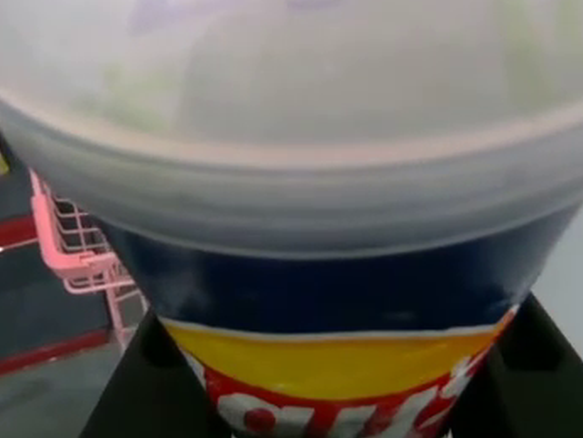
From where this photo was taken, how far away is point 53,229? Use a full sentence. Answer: The camera sees point 53,229 at a depth of 19.8 in.
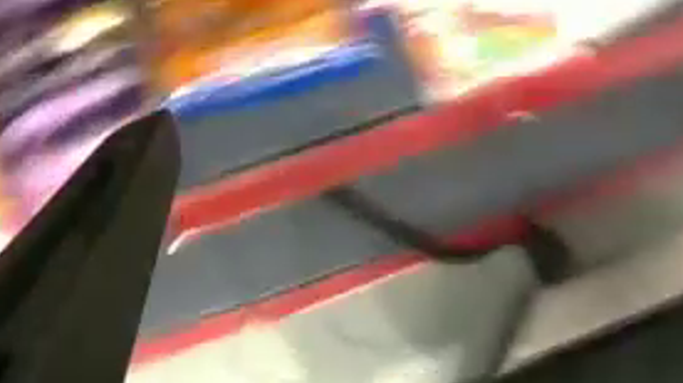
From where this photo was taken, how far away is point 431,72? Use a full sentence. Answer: The camera sees point 431,72 at a depth of 24.9 in.
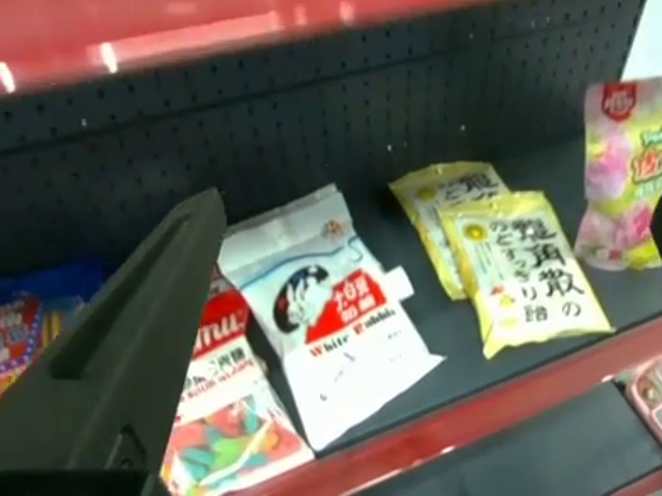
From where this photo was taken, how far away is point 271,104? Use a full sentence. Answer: The camera sees point 271,104 at a depth of 22.5 in.
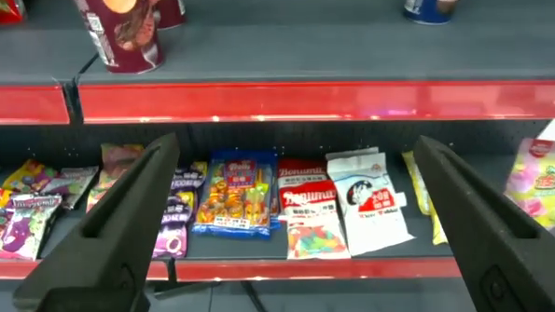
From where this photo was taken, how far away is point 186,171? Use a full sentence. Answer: The camera sees point 186,171 at a depth of 29.6 in.
